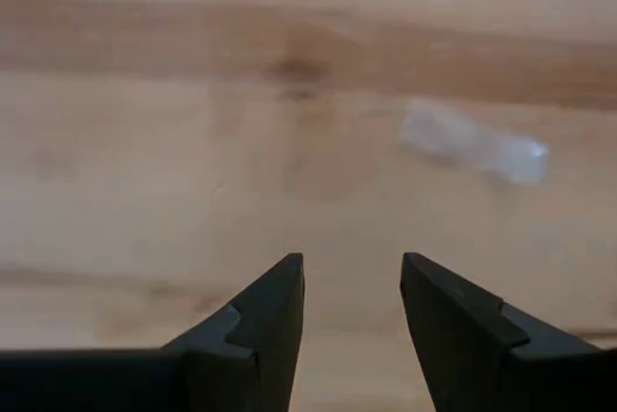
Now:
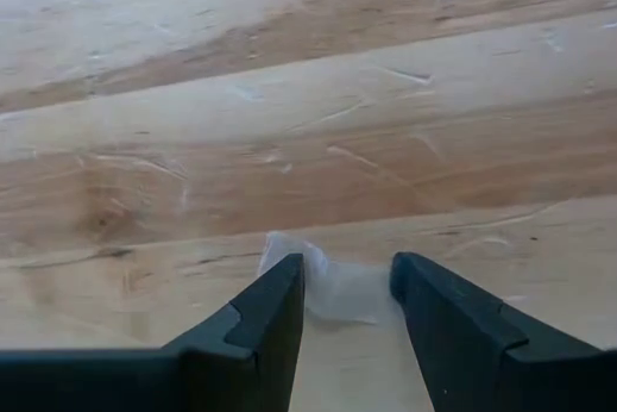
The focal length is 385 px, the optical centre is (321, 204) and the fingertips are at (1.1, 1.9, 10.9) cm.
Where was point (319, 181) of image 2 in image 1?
[467, 68]
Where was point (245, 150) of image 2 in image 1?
[422, 35]
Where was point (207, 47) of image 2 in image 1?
out of view
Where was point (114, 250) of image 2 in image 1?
[298, 93]
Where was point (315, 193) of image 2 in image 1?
[462, 75]
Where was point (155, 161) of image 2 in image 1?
[353, 30]
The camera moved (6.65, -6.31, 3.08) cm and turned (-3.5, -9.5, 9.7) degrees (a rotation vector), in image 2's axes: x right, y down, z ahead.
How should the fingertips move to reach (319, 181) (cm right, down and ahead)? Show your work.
Match in image 1: (467, 68)
Lens distortion: small
Without the rotation = (467, 68) rotated by (3.5, 9.5, -9.7) degrees = (520, -2)
Parallax in x = 520 - 319 = 201 px
Pixels from centre = 520 - 321 = 199 px
Depth = (focal length × move right - pixels from centre × move ahead) / parallax = (385 × 6.65 - 199 × 3.08) / 201 = (2560.25 - 612.92) / 201 = 1947.33 / 201 = 9.7 cm
Right of the camera = (x - centre x) × depth / focal length = (319 - 321) × 9.7 / 385 = -0.1 cm
Down from the camera = (y - centre y) × depth / focal length = (181 - 204) × 9.7 / 385 = -0.6 cm
Offset = (right, down, depth) - fingertips = (-0.1, -0.6, 9.7) - (1.1, 1.9, 10.9) = (-1.2, -2.5, -1.2) cm
Between the fingers? no
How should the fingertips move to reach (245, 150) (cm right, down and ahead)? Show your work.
Match in image 1: (422, 35)
Lens distortion: small
Without the rotation = (422, 35) rotated by (3.5, 9.5, -9.7) degrees = (463, -26)
Parallax in x = 463 - 245 = 218 px
Pixels from centre = 463 - 321 = 142 px
Depth = (focal length × move right - pixels from centre × move ahead) / parallax = (385 × 6.65 - 142 × 3.08) / 218 = (2560.25 - 437.36) / 218 = 2122.89 / 218 = 9.7 cm
Right of the camera = (x - centre x) × depth / focal length = (245 - 321) × 9.7 / 385 = -1.9 cm
Down from the camera = (y - centre y) × depth / focal length = (150 - 204) × 9.7 / 385 = -1.4 cm
Offset = (right, down, depth) - fingertips = (-1.9, -1.4, 9.7) - (1.1, 1.9, 10.9) = (-3.0, -3.3, -1.2) cm
Between the fingers? no
